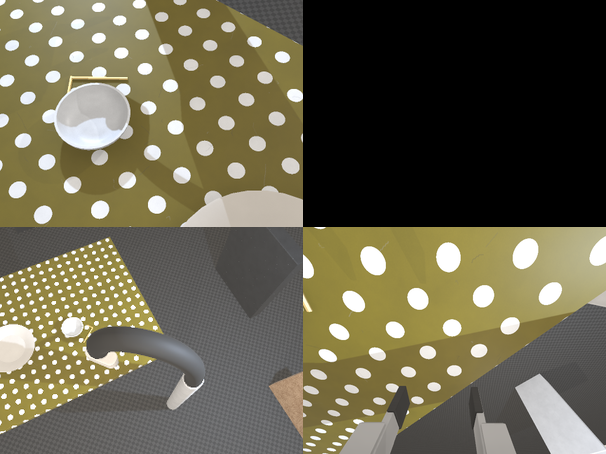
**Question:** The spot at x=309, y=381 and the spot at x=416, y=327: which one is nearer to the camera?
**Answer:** spot at x=416, y=327

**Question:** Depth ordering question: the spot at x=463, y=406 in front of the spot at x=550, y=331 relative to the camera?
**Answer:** no

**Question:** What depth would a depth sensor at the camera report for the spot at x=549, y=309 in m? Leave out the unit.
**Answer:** 0.122

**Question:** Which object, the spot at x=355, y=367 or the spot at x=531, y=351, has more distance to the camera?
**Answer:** spot at x=531, y=351

